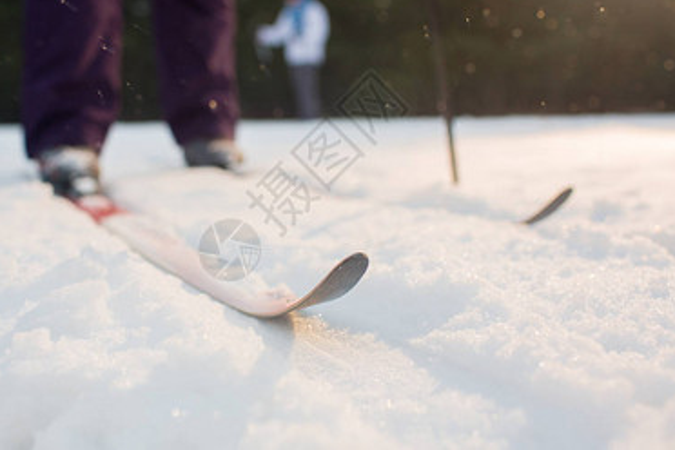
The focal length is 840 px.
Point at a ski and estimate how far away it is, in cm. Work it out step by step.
Pixel: (202, 278)
Opposite edges: (71, 202), (340, 296)
Size in pixels = √((340 − 71)² + (296 − 202)²) = 285 px
Physical size ≈ 54.8 cm
Depth = focal length × physical size / size in pixels = 840 × 54.8 / 285 = 161.5 cm
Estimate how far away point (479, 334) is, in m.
1.347
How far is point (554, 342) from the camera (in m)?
1.322
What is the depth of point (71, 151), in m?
2.257
